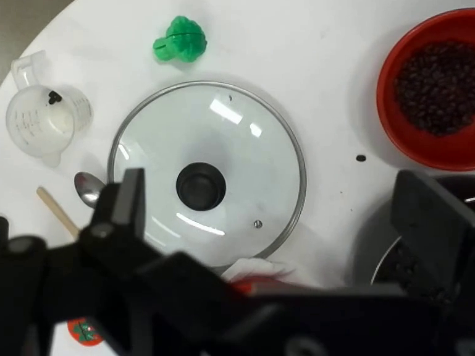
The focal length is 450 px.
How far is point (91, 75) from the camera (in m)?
0.578
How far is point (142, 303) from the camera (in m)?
0.094
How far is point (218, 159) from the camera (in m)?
0.568
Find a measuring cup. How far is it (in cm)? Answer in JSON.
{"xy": [48, 112], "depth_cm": 59.3}
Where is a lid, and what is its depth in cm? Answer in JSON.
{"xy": [210, 141], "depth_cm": 56.6}
